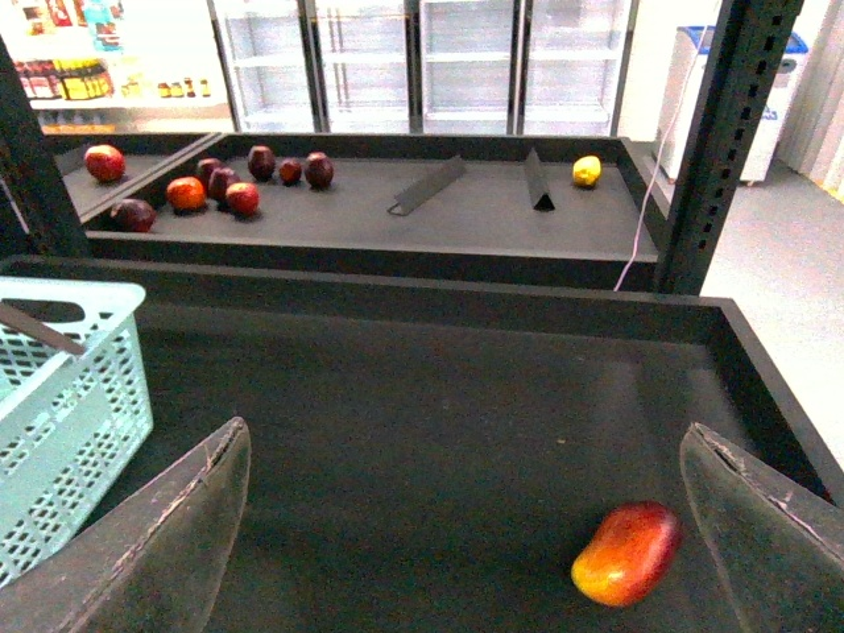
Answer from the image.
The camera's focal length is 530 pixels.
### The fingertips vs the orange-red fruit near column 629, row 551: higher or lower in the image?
higher

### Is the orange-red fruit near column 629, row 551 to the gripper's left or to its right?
right

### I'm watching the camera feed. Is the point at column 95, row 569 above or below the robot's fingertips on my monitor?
below

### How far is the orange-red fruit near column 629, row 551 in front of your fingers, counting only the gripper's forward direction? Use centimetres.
around 21.3 cm

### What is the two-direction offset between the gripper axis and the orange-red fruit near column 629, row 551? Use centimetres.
right 16.9 cm, down 32.3 cm

